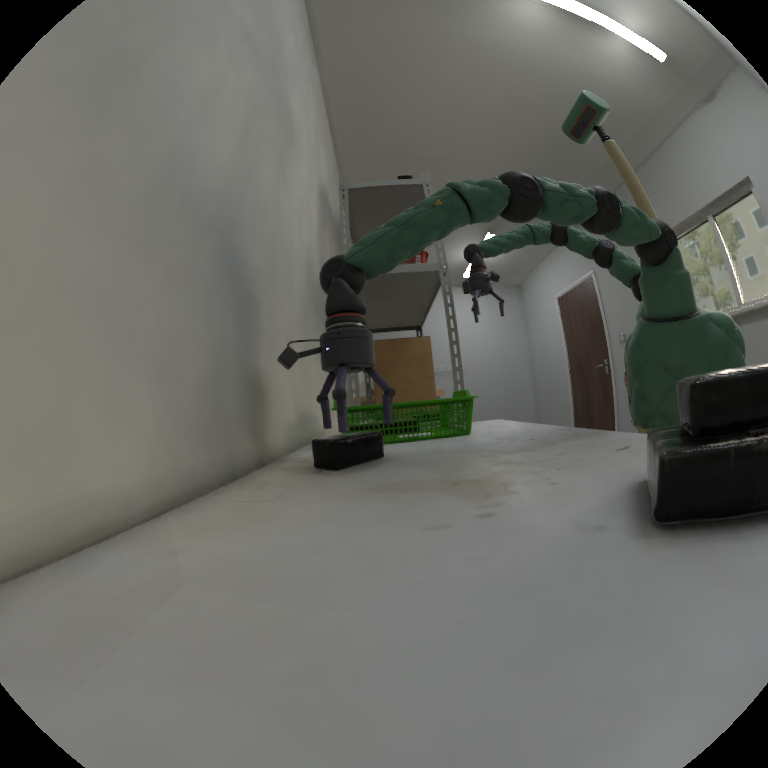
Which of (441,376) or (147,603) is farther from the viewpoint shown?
(441,376)

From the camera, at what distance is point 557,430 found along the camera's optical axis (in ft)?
1.71

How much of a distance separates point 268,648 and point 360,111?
212.4 cm

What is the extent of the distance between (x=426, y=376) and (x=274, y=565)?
1.31 meters

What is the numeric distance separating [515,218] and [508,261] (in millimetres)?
3671

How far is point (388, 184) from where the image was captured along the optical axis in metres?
1.07

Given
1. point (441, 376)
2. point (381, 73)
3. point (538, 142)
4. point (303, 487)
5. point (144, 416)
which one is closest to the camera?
point (144, 416)

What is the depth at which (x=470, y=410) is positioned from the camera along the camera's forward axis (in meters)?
0.64

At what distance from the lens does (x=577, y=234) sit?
77.2 centimetres

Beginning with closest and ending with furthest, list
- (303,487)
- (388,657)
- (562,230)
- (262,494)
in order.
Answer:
(388,657), (262,494), (303,487), (562,230)

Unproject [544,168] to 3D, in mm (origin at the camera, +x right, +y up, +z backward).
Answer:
(1311, 1761, -1687)

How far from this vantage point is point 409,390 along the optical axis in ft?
4.61

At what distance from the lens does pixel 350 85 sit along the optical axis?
103.2cm

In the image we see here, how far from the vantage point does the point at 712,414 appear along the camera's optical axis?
9.1cm

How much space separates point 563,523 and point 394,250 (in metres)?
0.41

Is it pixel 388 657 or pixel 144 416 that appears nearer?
pixel 388 657

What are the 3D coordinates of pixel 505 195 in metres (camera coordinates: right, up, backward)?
(0.199, 0.308, -0.382)

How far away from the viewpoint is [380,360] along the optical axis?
1.42 meters

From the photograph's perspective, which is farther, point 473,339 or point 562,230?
point 473,339

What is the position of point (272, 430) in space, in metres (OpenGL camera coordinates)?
(-0.205, -0.086, -0.509)

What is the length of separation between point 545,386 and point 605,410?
53.04 inches

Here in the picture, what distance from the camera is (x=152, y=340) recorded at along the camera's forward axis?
21.3 cm

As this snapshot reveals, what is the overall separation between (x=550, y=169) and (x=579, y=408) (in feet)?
8.73
